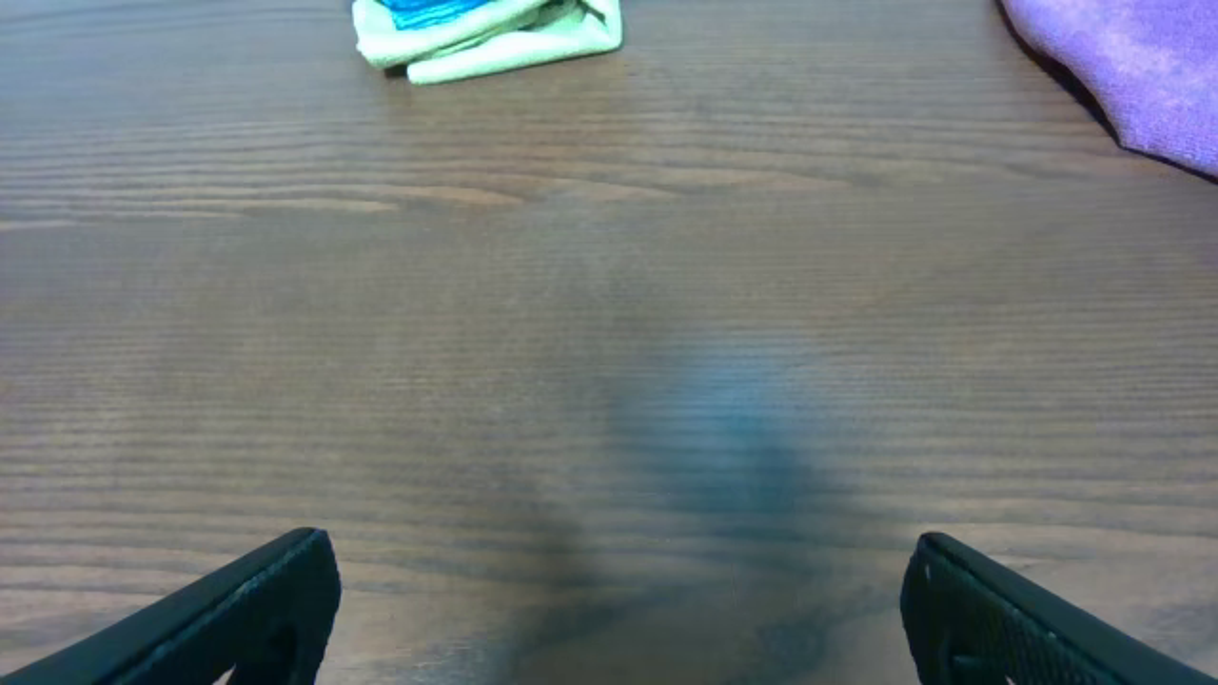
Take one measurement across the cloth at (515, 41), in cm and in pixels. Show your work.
True span ≈ 15.1 cm
Edges: (358, 41), (621, 41)
Span in the image = 621 − 358 = 263 px
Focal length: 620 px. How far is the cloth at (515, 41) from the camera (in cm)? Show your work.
Depth = focal length × true span ÷ span in the image = 620 × 15.1 ÷ 263 = 35.6 cm
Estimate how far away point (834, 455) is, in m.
0.221
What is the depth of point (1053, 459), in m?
0.217
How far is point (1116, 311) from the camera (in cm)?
25.5
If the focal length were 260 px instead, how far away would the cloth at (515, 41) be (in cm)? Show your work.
Depth = focal length × true span ÷ span in the image = 260 × 15.1 ÷ 263 = 14.9 cm
